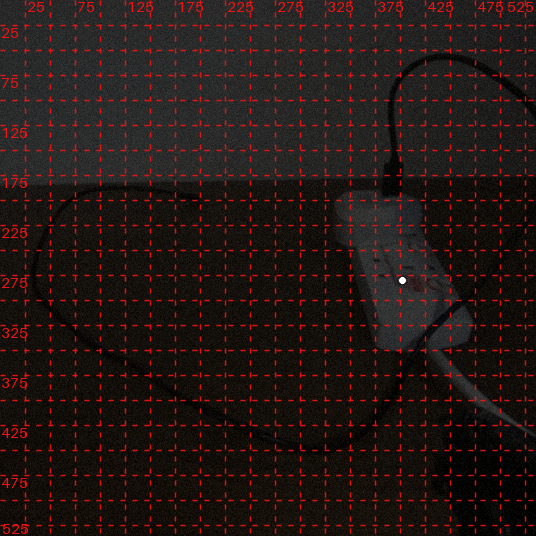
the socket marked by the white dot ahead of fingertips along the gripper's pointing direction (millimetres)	255
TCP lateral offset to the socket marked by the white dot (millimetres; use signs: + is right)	+153
